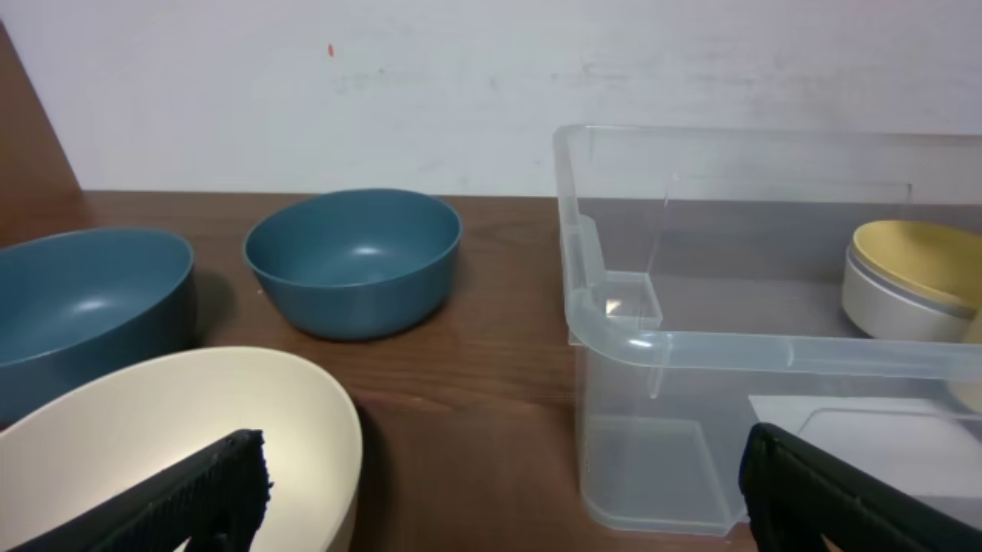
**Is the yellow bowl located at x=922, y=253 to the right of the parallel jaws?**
yes

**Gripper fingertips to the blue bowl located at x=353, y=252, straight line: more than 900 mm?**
no

